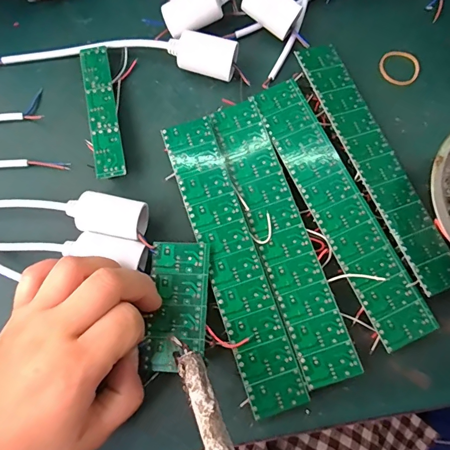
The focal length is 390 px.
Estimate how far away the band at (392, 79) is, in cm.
32.5
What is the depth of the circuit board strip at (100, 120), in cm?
29.5
